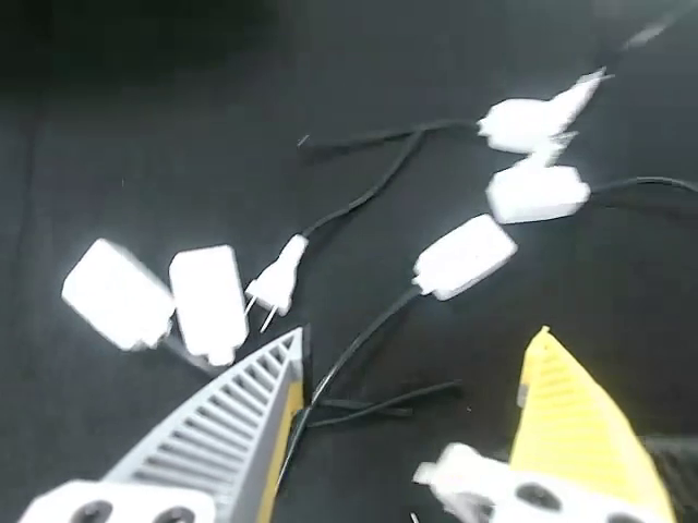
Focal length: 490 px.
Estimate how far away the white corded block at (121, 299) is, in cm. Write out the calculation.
Physical span: about 5.7 cm
Opposite edges: (79, 260), (162, 336)
Span in pixels = sqrt((162 - 79)^2 + (336 - 260)^2) = 113 px
Distance = focal length * physical span / span in pixels = 490 * 5.7 / 113 = 24.7 cm
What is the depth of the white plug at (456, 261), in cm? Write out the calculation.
Physical span: about 5.9 cm
Opposite edges: (420, 286), (503, 231)
Span in pixels = sqrt((503 - 420)^2 + (286 - 231)^2) = 100 px
Distance = focal length * physical span / span in pixels = 490 * 5.9 / 100 = 28.9 cm
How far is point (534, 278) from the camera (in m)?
0.29
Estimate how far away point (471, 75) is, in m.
0.37
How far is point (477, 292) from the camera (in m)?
0.29
